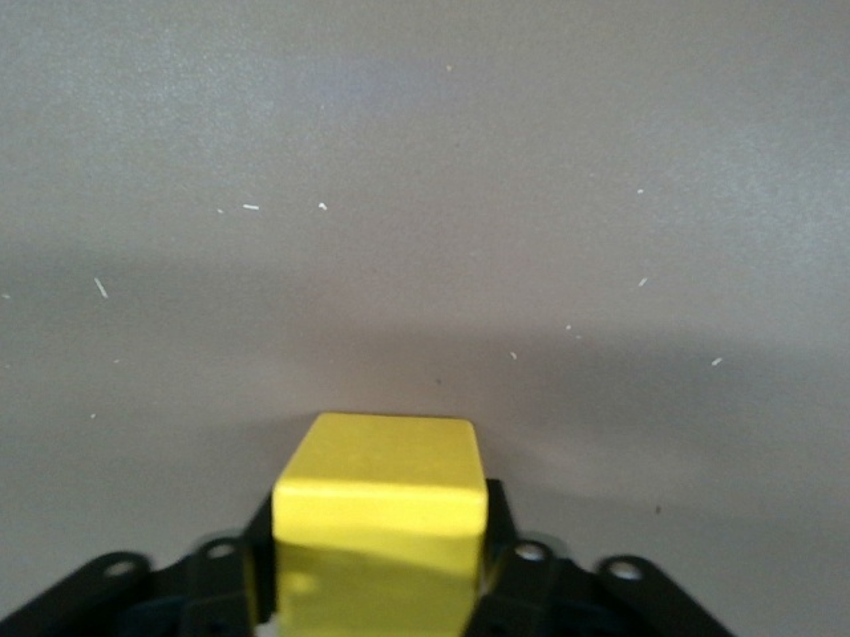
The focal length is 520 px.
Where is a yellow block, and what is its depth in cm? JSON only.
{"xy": [379, 504], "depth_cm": 11.8}
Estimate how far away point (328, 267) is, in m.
0.16
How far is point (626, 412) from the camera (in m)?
0.16
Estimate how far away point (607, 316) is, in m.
0.16
